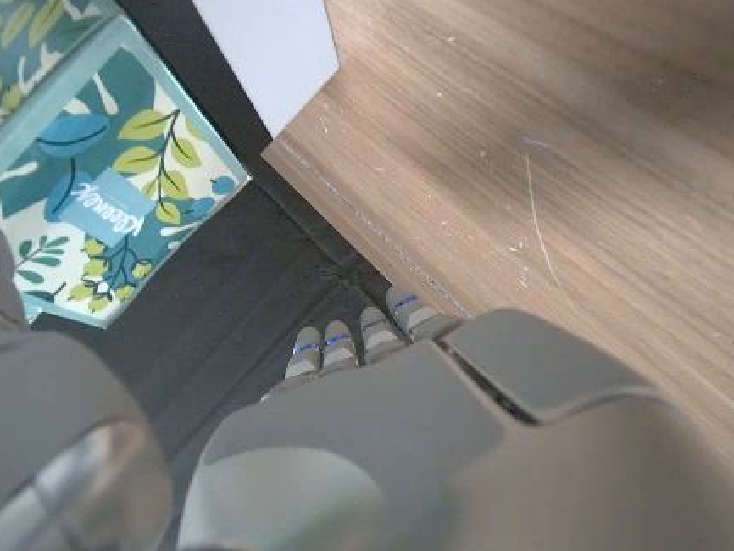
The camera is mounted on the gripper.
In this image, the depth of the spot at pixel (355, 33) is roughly 19.9 centimetres.
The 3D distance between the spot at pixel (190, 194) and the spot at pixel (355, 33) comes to 11.9 centimetres.
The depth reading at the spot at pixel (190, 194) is 20.4 centimetres.
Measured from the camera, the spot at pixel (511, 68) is 14.3 centimetres away.
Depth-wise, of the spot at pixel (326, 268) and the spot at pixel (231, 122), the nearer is the spot at pixel (231, 122).
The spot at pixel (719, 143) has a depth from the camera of 11.3 centimetres.
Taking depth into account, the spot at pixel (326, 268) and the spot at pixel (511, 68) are 65.3 centimetres apart.
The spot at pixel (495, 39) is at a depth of 13.9 centimetres.
